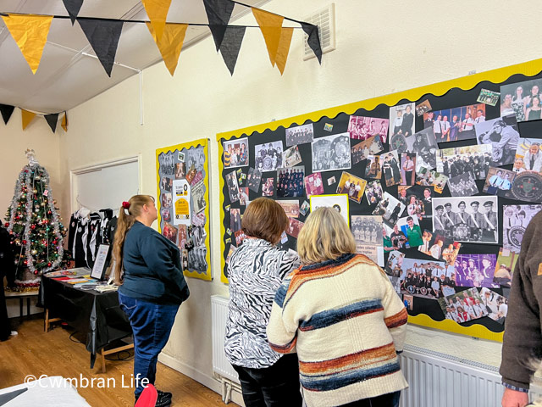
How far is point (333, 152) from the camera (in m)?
2.16
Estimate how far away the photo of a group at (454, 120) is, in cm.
169.6
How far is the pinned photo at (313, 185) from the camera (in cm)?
226.3
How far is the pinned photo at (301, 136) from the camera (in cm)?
233.6
